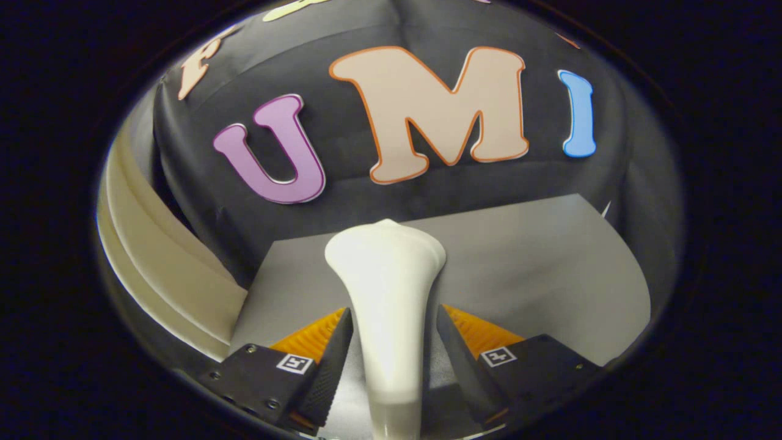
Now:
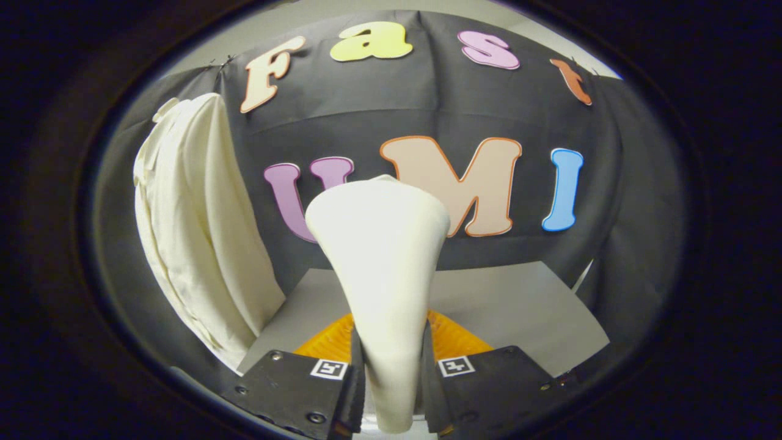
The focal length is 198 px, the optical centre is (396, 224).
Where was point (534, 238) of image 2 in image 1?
[556, 163]
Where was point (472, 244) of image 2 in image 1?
[484, 172]
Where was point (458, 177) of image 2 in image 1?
[449, 87]
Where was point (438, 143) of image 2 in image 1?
[411, 51]
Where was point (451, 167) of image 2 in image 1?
[436, 76]
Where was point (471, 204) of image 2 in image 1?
[474, 120]
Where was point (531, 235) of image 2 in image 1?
[552, 160]
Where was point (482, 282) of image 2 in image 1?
[507, 227]
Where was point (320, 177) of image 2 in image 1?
[268, 126]
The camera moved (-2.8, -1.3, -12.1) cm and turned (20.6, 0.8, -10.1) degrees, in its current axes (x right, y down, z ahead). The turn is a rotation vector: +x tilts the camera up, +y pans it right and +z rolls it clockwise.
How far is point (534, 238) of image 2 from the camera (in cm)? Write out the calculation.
Same point in image 1: (556, 163)
Lens distortion: too large to triangulate
Depth ≈ 48.4 cm
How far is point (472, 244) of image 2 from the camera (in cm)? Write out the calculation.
Same point in image 1: (484, 172)
Lens distortion: too large to triangulate
Depth ≈ 50.6 cm
